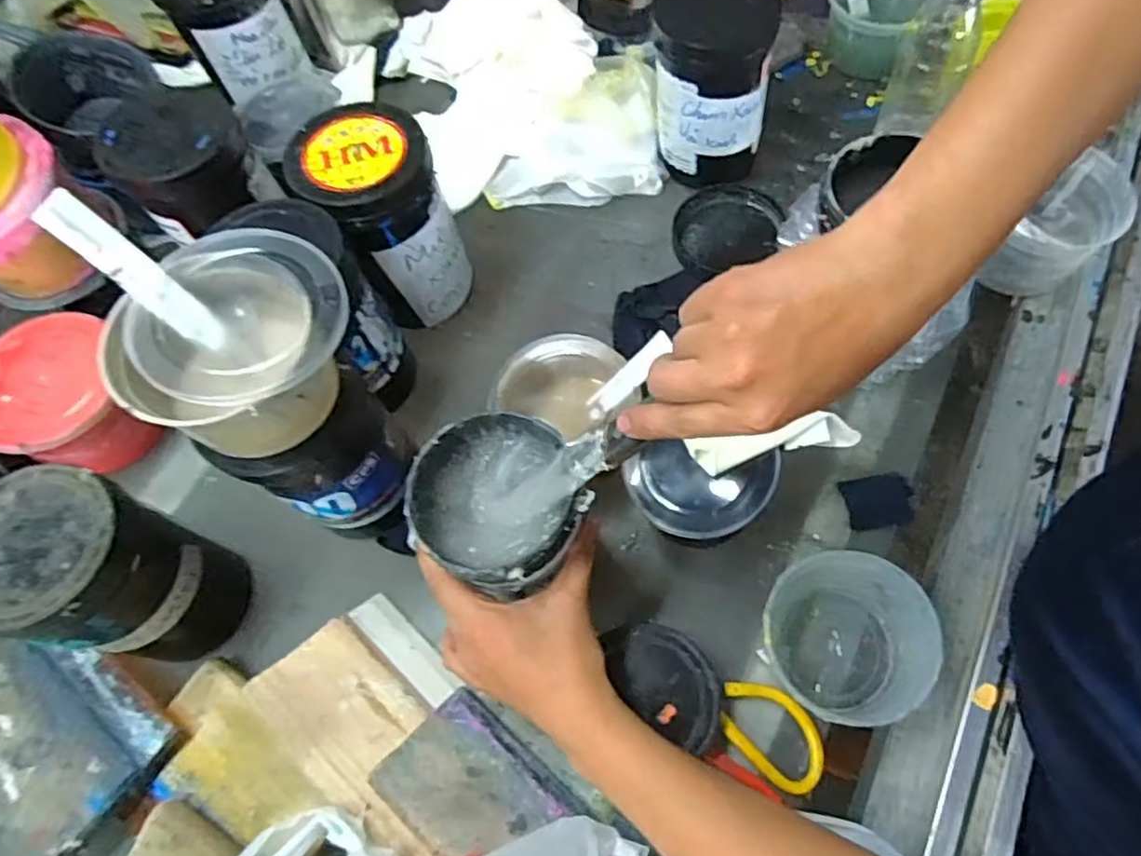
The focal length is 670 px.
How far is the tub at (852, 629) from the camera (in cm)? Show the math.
Edges: (762, 639), (942, 639)
Real size ≈ 13.2 cm
Size in pixels = 942 − 762 = 180 px
Distance from the camera = focal length × real size / size in pixels = 670 × 13.2 / 180 = 49.1 cm
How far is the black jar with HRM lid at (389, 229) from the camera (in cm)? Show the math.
Edges: (318, 117), (468, 302)
Real size ≈ 21.3 cm
Size in pixels = √((468 − 318)² + (302 − 117)²) = 238 px
Distance from the camera = focal length × real size / size in pixels = 670 × 21.3 / 238 = 60.0 cm
